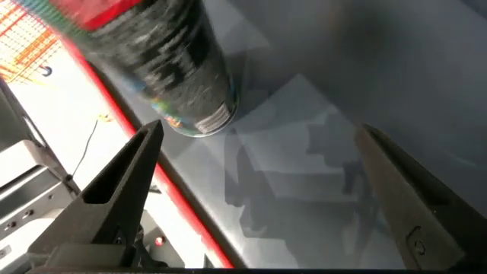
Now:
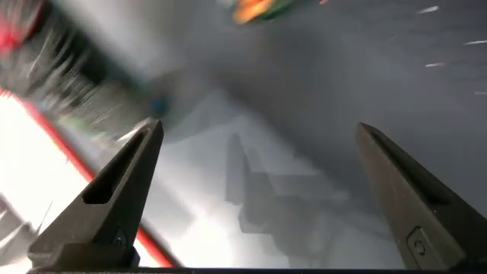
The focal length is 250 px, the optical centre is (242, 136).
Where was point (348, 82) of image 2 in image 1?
[457, 76]
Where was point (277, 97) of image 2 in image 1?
[365, 82]
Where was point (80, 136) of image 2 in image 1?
[136, 95]
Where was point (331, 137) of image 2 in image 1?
[425, 140]
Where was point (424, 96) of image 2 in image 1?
out of view
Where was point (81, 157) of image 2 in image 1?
[136, 119]
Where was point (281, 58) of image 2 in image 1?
[375, 36]
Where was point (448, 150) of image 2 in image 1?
out of view
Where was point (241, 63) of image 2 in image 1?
[326, 36]
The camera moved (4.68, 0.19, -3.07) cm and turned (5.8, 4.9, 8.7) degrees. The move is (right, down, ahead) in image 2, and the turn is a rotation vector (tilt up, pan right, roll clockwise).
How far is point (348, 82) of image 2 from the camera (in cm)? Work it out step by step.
Same point in image 1: (457, 76)
Lens distortion: small
With the camera's turn undone = (457, 76) rotated by (-5.8, -4.9, -8.7) degrees = (409, 78)
Disparity in x = 409 - 348 = 61 px
Pixels from centre = 409 - 242 = 167 px
Depth = (focal length × move right - pixels from centre × move ahead) / disparity = (250 × 4.68 - 167 × (-3.07)) / 61 = (1170 - (-512.69)) / 61 = 1682.69 / 61 = 27.6 cm
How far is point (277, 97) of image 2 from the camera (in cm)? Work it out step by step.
Same point in image 1: (365, 82)
Lens distortion: small
With the camera's turn undone = (365, 82) rotated by (-5.8, -4.9, -8.7) degrees = (330, 94)
Disparity in x = 330 - 277 = 53 px
Pixels from centre = 330 - 242 = 88 px
Depth = (focal length × move right - pixels from centre × move ahead) / disparity = (250 × 4.68 - 88 × (-3.07)) / 53 = (1170 - (-270.16)) / 53 = 1440.16 / 53 = 27.2 cm
